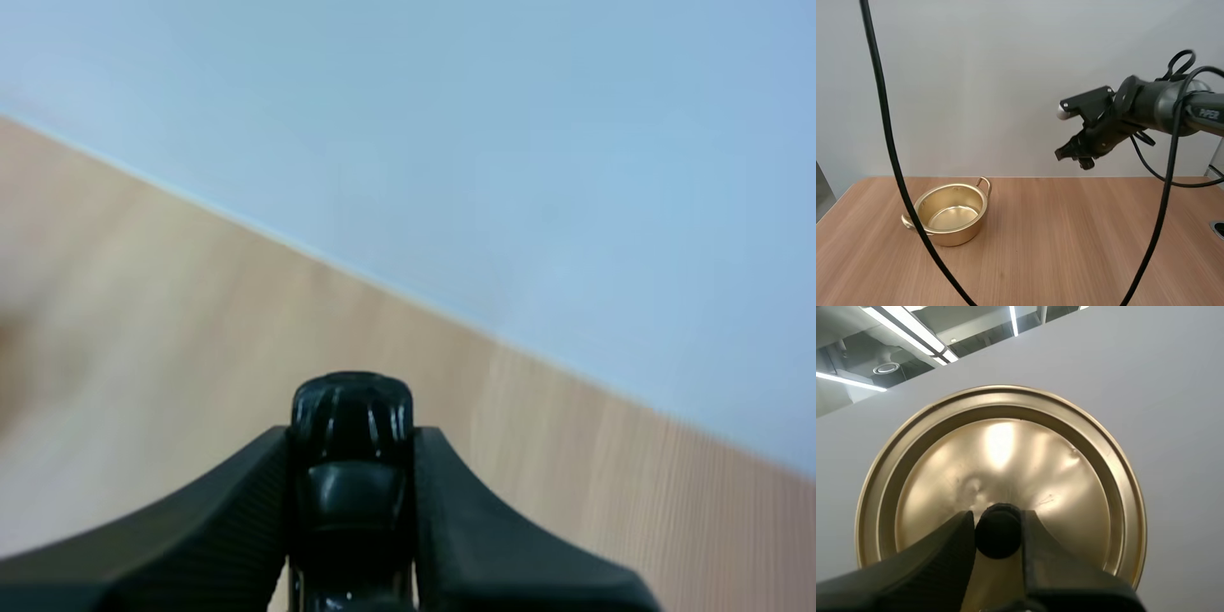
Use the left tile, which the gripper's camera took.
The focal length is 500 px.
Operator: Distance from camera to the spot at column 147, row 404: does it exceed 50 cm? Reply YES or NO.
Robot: NO
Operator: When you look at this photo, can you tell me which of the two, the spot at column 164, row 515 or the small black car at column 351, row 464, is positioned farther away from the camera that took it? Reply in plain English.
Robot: In this photo, of the spot at column 164, row 515 and the small black car at column 351, row 464, the more distant one is the small black car at column 351, row 464.
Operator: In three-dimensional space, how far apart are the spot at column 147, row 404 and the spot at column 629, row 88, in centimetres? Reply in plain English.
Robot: Measured in 3D, the distance from the spot at column 147, row 404 to the spot at column 629, row 88 is 28.8 cm.
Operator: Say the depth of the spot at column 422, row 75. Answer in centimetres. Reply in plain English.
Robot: The spot at column 422, row 75 appears at a camera distance of 19.0 cm.
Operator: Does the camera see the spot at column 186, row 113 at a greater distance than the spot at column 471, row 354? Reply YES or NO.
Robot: NO
